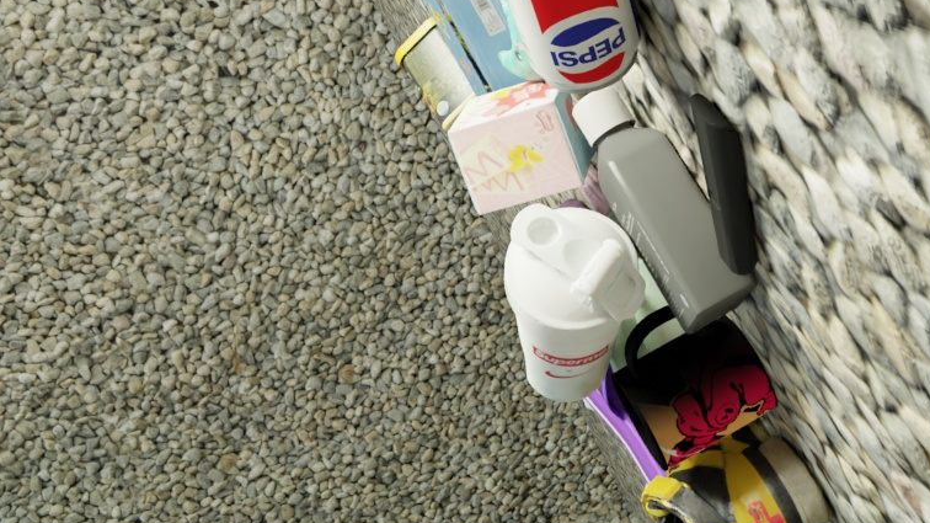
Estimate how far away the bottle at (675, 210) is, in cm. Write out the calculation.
Opposite edges: (607, 87), (722, 316)
Physical size across the line of sight ~ 17.7 cm
Size in pixels = sqrt((722 - 607)**2 + (316 - 87)**2) = 256 px
Focal length ~ 1130 px
Depth = focal length * physical size / size in pixels = 1130 * 17.7 / 256 = 78.1 cm
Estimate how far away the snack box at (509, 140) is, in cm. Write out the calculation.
Opposite edges: (462, 177), (583, 137)
Physical size across the line of sight ~ 10.6 cm
Size in pixels = sqrt((583 - 462)**2 + (177 - 137)**2) = 127 px
Depth = focal length * physical size / size in pixels = 1130 * 10.6 / 127 = 94.3 cm
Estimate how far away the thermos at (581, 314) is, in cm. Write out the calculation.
Opposite edges: (572, 207), (572, 402)
Physical size across the line of sight ~ 14.7 cm
Size in pixels = 402 - 207 = 195 px
Depth = focal length * physical size / size in pixels = 1130 * 14.7 / 195 = 85.2 cm
